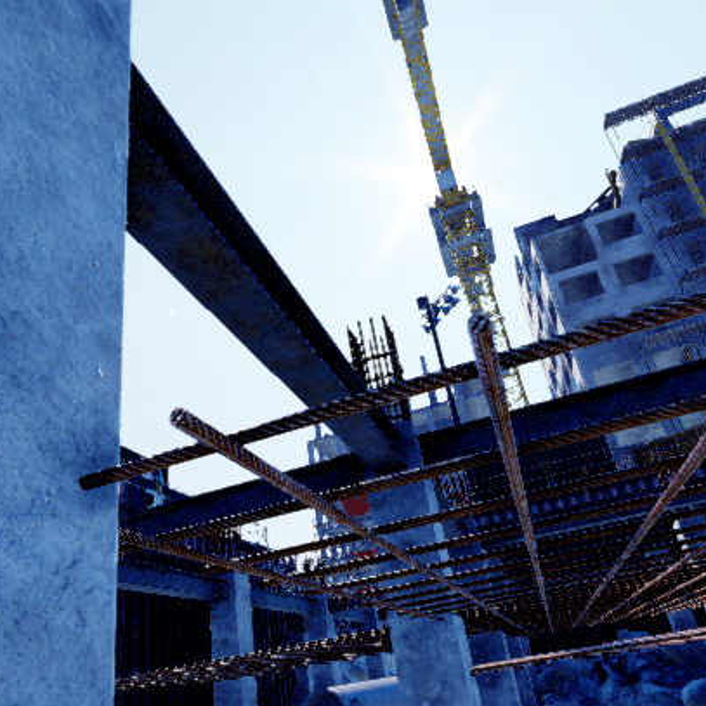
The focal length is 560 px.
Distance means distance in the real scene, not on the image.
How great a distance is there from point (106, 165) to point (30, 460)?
937 millimetres

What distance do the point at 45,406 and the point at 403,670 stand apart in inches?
184

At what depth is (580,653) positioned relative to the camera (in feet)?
15.2

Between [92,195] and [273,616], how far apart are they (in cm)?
2297

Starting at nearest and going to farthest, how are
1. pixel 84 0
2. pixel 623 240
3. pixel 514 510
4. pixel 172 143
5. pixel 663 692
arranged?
pixel 84 0 → pixel 172 143 → pixel 663 692 → pixel 514 510 → pixel 623 240

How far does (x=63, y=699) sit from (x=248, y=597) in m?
11.4

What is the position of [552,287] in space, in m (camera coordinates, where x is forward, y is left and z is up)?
(43.71, -15.26, 4.73)

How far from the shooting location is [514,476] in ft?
4.24

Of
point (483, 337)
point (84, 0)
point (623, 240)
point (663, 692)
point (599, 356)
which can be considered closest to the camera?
point (483, 337)

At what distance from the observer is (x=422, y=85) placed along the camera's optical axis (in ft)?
198

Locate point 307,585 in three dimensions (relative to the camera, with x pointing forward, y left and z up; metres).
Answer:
(2.19, 0.19, -0.97)

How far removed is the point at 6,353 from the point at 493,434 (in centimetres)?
525

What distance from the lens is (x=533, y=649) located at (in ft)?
62.2

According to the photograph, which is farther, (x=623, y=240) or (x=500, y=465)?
(x=623, y=240)

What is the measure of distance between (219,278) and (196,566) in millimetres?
17221

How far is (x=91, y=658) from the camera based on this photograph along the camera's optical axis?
0.95 meters

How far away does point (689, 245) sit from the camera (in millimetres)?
43341

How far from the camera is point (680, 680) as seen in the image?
49.6 ft

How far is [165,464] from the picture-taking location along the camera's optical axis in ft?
3.41

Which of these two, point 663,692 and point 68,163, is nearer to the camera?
point 68,163

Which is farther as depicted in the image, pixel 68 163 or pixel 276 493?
pixel 276 493

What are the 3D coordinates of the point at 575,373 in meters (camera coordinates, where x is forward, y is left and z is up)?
(41.98, -16.68, -1.81)

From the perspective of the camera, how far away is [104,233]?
1.48 meters
